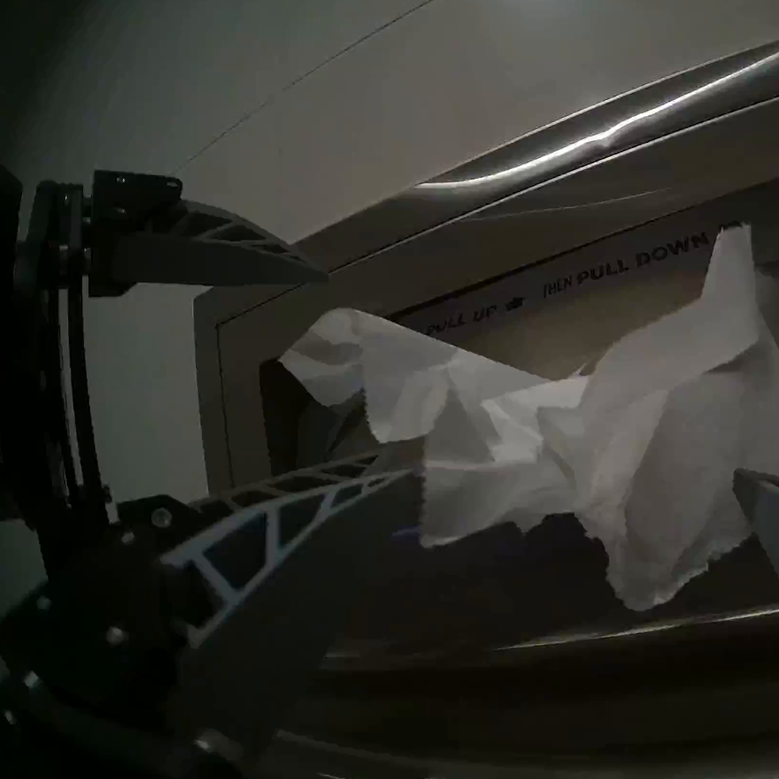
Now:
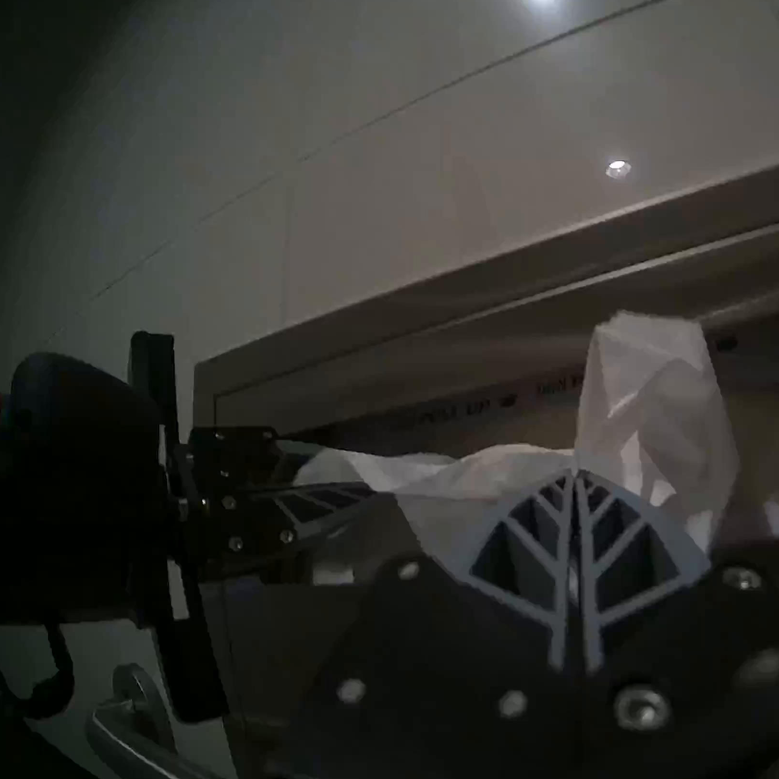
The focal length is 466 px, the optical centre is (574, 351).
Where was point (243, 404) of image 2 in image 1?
[247, 331]
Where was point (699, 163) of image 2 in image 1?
[692, 48]
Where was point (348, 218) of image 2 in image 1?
[340, 137]
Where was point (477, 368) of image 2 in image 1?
[484, 262]
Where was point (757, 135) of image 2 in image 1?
[746, 20]
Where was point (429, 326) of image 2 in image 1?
[432, 227]
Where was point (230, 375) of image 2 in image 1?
[231, 305]
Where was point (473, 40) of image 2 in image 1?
out of view
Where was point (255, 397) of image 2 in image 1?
[259, 322]
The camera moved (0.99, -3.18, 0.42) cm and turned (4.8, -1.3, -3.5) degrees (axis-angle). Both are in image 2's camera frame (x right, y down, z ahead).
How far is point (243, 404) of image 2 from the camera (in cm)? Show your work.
Match in image 1: (247, 331)
Lens distortion: too large to triangulate
Depth ~ 24.9 cm
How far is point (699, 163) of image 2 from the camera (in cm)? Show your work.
Match in image 1: (692, 48)
Lens distortion: too large to triangulate
Depth ~ 19.9 cm
